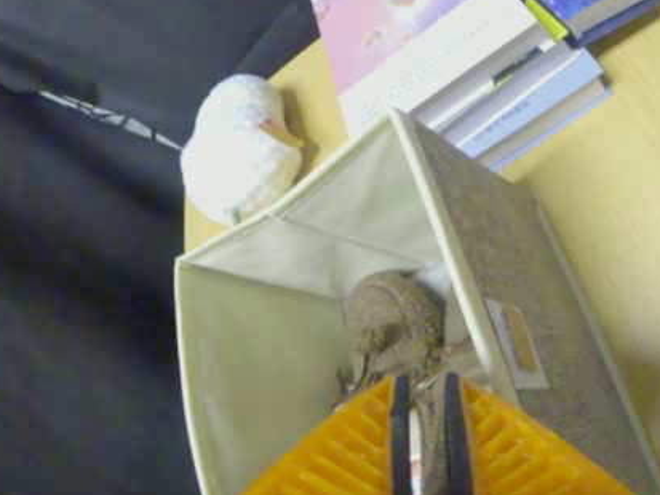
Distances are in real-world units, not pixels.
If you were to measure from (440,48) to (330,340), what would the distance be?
0.26 meters

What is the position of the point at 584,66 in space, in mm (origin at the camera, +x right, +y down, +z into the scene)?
(172, -143, 310)

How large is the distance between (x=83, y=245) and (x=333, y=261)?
21.04 inches

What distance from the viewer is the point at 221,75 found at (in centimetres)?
81.0

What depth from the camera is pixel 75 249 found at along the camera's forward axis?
0.72 metres

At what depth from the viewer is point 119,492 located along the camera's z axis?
0.59m

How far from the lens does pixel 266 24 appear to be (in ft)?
2.41

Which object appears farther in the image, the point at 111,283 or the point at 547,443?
the point at 111,283

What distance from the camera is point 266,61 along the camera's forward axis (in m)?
0.80

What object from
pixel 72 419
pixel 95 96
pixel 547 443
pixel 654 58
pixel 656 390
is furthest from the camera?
pixel 95 96

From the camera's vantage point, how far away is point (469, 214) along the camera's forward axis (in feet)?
0.70

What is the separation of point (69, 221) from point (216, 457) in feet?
1.89

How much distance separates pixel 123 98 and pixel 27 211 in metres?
0.28

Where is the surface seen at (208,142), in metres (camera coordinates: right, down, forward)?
(-0.130, -0.121, 0.529)

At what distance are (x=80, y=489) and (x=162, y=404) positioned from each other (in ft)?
0.65

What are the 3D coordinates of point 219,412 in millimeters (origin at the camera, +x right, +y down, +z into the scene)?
(-71, 117, 305)

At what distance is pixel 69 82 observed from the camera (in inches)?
29.70

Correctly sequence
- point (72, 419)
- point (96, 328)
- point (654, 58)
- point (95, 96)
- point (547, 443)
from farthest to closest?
point (95, 96)
point (96, 328)
point (72, 419)
point (654, 58)
point (547, 443)

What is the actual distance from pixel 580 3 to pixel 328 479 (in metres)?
0.34

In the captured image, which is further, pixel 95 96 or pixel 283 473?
pixel 95 96

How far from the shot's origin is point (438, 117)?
0.34m

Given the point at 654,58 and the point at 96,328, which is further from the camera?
the point at 96,328

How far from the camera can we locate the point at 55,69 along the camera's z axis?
0.72 meters
